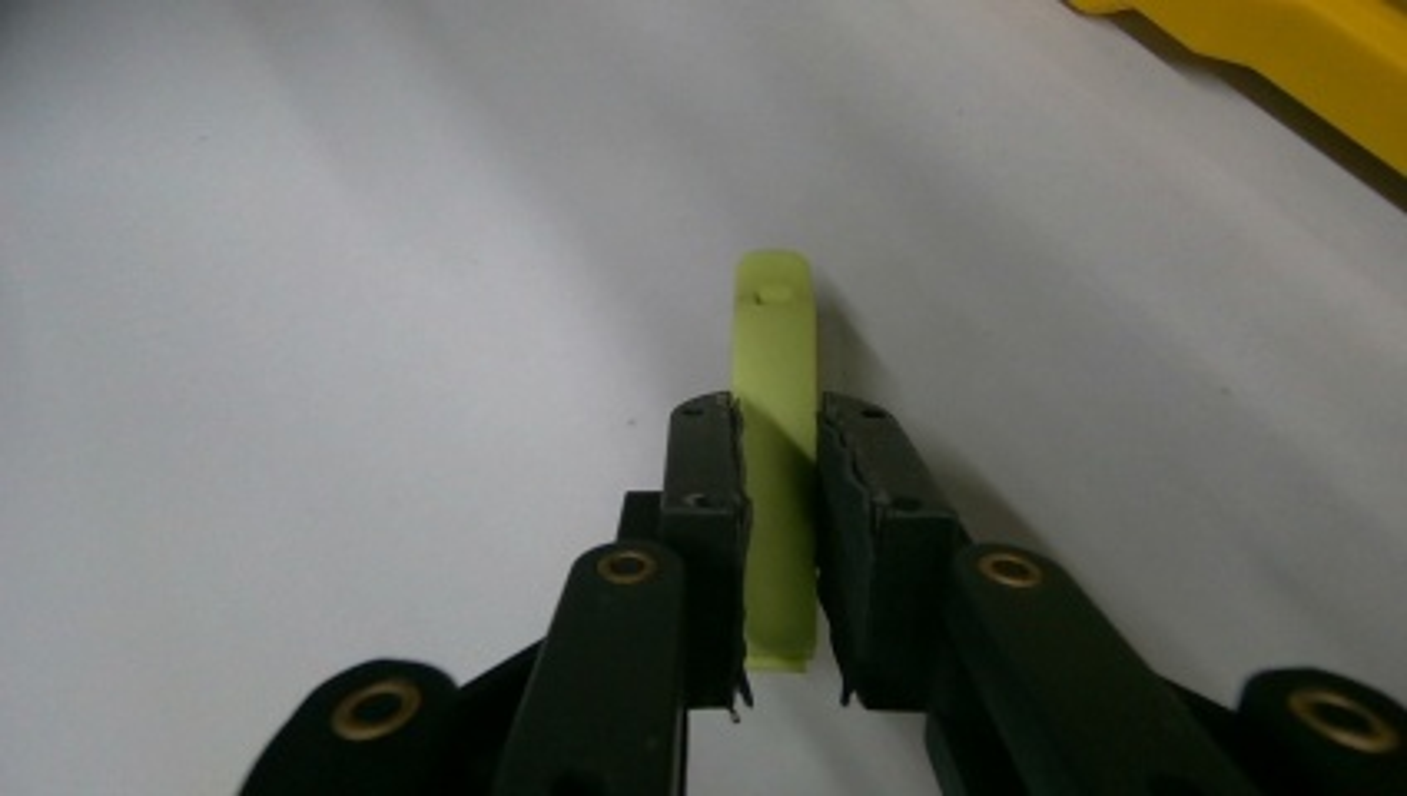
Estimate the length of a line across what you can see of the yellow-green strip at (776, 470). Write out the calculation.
Real size ≈ 5.6 cm
Endpoints: (776, 253), (776, 668)
Size in pixels = 668 - 253 = 415 px
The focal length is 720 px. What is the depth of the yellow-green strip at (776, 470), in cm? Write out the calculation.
Distance = focal length × real size / size in pixels = 720 × 5.6 / 415 = 9.7 cm
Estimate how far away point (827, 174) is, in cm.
15.0
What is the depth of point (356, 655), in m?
0.133
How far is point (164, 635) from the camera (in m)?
0.140
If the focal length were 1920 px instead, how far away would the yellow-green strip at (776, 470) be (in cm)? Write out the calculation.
Distance = focal length × real size / size in pixels = 1920 × 5.6 / 415 = 25.9 cm
